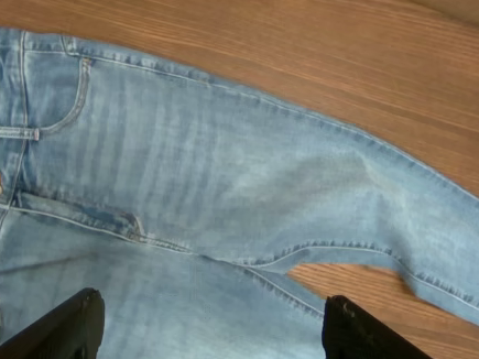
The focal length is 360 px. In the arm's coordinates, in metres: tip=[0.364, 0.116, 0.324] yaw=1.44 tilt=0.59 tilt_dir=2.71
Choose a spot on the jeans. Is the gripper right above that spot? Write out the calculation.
Jeans: pixel (150, 185)
Going straight down, the gripper lands at: (159, 239)
Error right in the image ~ -0.012 m
Error up in the image ~ 0.063 m
Image right, in the arm's axes = (cos(yaw), sin(yaw)) = (cos(1.44), sin(1.44)) = (0.130, 0.991)
Image up, in the arm's axes = (-sin(yaw), cos(yaw)) = (-0.991, 0.130)
Move = error right * image right + error up * image up = -0.012 * (0.130, 0.991) + 0.063 * (-0.991, 0.130) = (-0.064, -0.004) m
New position = tip + move = (0.364, 0.116) + (-0.064, -0.004) = (0.300, 0.112) m
Length of the move = sqrt((-0.064)**2 + (-0.004)**2) = 0.064 m
Lined up (within 0.02 m)? 0.064 >= 0.02, so no
